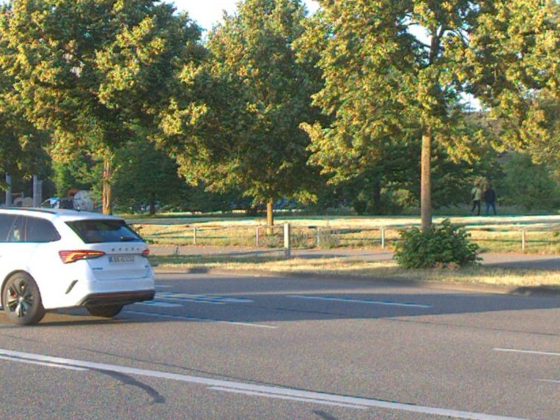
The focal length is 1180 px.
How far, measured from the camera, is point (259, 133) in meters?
40.0

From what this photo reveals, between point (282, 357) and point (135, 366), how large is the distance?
65.3 inches

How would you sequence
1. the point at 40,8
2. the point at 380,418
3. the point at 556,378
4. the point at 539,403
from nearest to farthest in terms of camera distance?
1. the point at 380,418
2. the point at 539,403
3. the point at 556,378
4. the point at 40,8

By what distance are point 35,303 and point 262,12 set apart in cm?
2595

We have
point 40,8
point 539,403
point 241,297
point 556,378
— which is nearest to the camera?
point 539,403

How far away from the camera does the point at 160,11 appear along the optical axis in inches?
1314

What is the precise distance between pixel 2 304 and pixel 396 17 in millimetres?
13634

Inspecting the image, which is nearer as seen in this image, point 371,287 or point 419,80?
point 371,287

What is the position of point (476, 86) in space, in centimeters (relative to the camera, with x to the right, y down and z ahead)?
(461, -278, 2816)

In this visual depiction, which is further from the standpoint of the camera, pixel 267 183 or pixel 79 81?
pixel 267 183

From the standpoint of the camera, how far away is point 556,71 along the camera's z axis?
26107mm

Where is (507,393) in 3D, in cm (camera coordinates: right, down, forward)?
(189, 146, 1006)

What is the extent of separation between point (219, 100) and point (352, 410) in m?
25.1

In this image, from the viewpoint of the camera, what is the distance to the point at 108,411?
28.9ft

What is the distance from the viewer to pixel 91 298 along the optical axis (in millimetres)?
14445

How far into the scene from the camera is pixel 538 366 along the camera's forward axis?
1188 cm

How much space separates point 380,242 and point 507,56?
11.8 m

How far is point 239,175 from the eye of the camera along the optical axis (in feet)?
129

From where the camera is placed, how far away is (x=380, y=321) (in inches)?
648

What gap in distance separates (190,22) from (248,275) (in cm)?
937

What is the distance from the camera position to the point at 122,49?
108 feet

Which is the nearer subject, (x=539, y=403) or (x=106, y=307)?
(x=539, y=403)

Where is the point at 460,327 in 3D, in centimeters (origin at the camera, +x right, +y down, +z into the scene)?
(237, 147, 1579)
